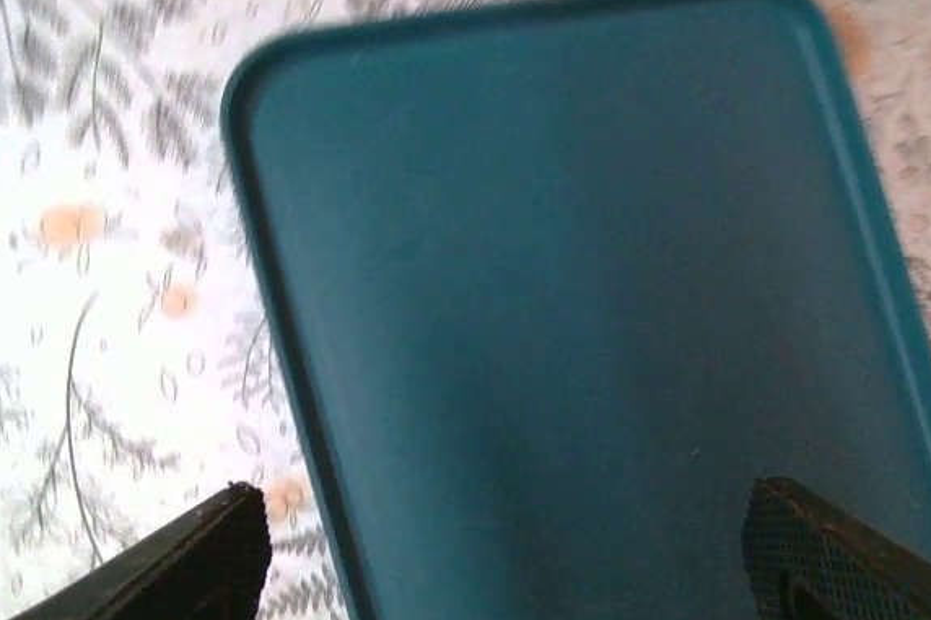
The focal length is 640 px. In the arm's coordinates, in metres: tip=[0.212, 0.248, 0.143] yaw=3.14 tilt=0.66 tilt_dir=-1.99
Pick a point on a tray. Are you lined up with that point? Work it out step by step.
Tray: pixel (581, 270)
Where the gripper would land, going straight down: (394, 440)
Offset right in the image ≈ 0.073 m
Offset up in the image ≈ 0.062 m
Image right, in the arm's axes = (cos(yaw), sin(yaw)) = (cos(3.14), sin(3.14)) = (-1.000, 0.002)
Image up, in the arm's axes = (-sin(yaw), cos(yaw)) = (-0.002, -1.000)
Move = offset right × image right + offset up × image up = 0.073 × (-1.000, 0.002) + 0.062 × (-0.002, -1.000) = (-0.073, -0.062) m
Goal = tip + move = (0.212, 0.248) + (-0.073, -0.062) = (0.139, 0.186) m
Distance to move = √((-0.073)² + (-0.062)²) = 0.096 m
Lined up (within 0.02 m)? 0.096 ≥ 0.02, so no
